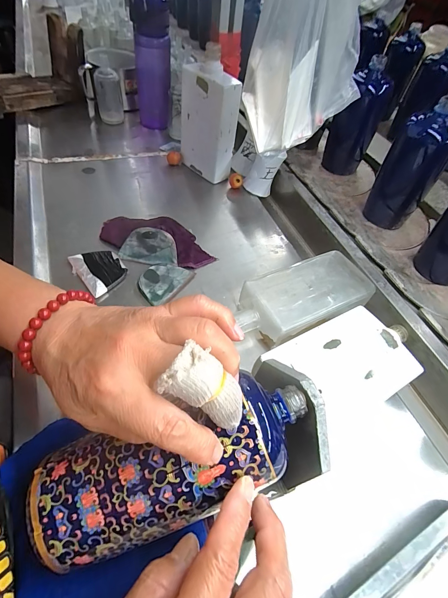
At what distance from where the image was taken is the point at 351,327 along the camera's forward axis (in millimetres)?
380

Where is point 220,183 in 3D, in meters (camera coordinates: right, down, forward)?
(-0.007, -0.235, 0.624)

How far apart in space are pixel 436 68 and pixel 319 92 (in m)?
0.430

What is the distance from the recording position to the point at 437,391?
0.397 m

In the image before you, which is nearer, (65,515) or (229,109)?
(65,515)

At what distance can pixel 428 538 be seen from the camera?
27.2 cm

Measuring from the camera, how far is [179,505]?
7.34 inches

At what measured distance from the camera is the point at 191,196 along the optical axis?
1.963 ft

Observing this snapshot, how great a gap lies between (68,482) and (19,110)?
0.800m

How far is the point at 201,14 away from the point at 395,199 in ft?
3.207

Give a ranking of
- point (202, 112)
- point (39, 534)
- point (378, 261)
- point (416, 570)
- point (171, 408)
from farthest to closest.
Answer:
point (202, 112)
point (378, 261)
point (416, 570)
point (39, 534)
point (171, 408)

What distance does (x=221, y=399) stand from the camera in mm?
165

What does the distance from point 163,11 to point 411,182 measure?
1.822 ft

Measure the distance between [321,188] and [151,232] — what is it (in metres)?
0.348

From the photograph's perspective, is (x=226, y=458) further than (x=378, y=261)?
No

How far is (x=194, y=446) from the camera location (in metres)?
0.164

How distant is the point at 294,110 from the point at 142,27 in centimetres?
41.7

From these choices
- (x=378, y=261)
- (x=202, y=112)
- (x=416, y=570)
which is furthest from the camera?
(x=202, y=112)

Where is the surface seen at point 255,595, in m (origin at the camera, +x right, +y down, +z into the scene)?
(0.015, 0.144, 0.150)

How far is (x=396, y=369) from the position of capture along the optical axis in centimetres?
35.4

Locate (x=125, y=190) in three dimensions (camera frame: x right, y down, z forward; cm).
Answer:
(-18.1, -20.0, 56.8)

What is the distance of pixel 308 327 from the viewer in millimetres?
375
